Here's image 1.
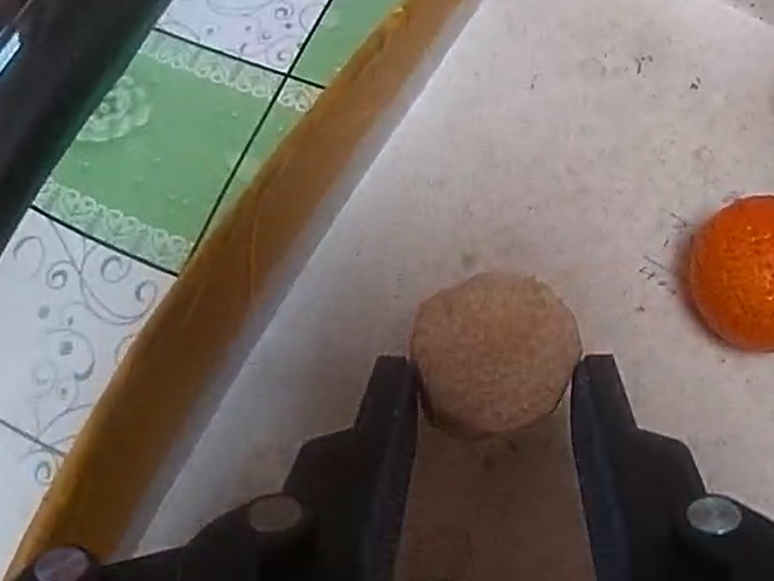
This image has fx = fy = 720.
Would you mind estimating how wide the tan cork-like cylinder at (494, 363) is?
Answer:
around 2.8cm
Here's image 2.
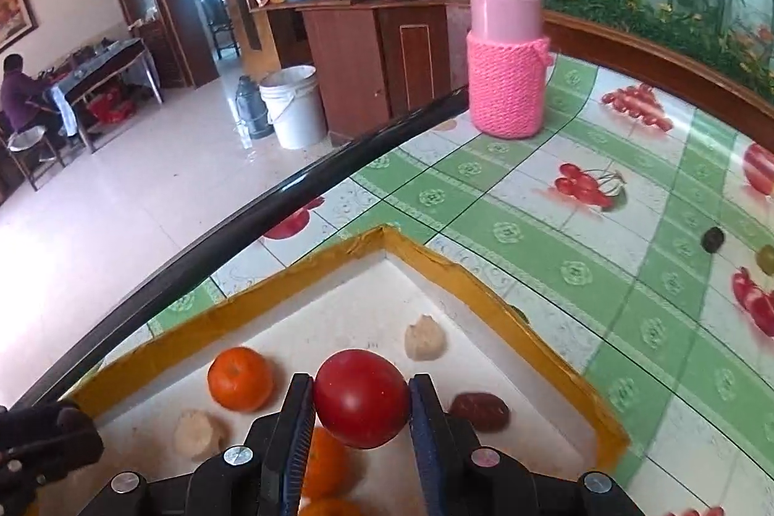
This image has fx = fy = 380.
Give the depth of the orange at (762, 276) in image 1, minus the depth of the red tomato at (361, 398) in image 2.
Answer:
3.7cm
